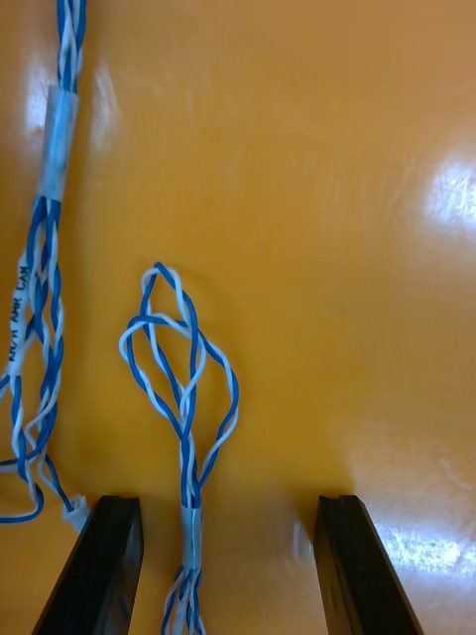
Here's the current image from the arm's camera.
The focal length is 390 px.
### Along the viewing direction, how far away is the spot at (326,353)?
8.9 cm

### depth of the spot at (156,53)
7.4 cm

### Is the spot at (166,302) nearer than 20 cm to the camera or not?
yes

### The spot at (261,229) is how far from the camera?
8.2 cm

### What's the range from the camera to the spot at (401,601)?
7.2 cm

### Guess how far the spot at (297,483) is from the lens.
9.8 cm

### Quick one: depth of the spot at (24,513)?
9.8 cm

